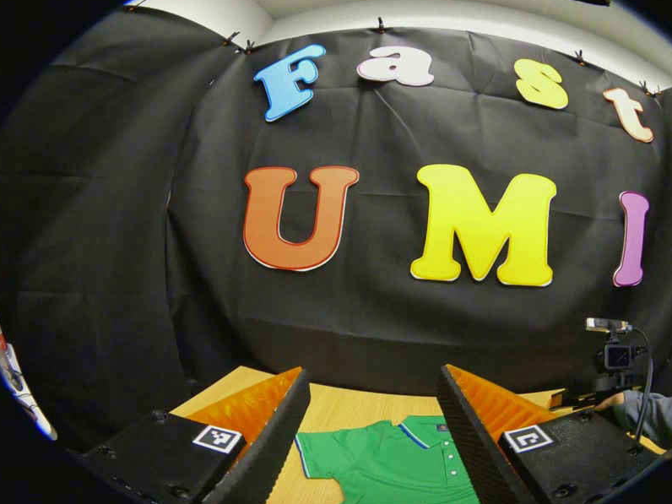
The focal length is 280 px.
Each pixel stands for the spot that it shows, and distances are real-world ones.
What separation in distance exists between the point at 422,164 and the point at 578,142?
51.1 centimetres

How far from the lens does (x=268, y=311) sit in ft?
2.257

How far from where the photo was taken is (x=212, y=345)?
2.472ft

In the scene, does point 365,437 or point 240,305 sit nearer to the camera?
point 365,437

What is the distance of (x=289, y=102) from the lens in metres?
0.748

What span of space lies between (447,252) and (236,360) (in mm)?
701

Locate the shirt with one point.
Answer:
[397,481]

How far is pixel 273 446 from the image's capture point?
0.077 metres

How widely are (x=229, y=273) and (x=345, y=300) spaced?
1.153 ft

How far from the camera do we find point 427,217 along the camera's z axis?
1.923 feet

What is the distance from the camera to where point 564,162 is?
19.37 inches

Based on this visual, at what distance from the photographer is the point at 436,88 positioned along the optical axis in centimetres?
61.1

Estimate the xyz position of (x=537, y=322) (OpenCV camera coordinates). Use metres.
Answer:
(0.467, 0.190, 0.483)

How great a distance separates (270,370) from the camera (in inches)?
27.34

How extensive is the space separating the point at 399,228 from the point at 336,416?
502 millimetres

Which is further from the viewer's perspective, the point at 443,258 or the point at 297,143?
the point at 297,143

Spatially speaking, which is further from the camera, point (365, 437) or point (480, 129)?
point (480, 129)

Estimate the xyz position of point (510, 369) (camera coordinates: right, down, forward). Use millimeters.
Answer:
(423, 335, 507)
